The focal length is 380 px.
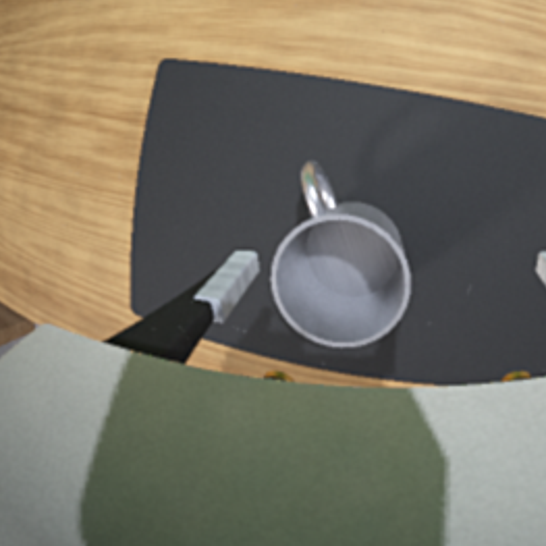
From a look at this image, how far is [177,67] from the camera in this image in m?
0.33

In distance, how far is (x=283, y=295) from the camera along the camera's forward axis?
0.25 meters

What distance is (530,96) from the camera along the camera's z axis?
240mm

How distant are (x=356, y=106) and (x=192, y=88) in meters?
0.16

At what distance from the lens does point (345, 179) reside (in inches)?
11.99

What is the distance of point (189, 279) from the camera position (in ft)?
1.22

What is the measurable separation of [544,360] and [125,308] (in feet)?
1.40

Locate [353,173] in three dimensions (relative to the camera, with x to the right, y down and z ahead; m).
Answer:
(0.066, -0.082, 0.301)

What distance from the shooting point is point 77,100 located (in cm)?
37.1

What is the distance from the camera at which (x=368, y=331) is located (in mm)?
243

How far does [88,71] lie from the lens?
35.9cm

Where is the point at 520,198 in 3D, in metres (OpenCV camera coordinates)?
(0.205, -0.055, 0.266)

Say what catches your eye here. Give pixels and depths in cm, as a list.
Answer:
- mug [341,268]: 32.1 cm
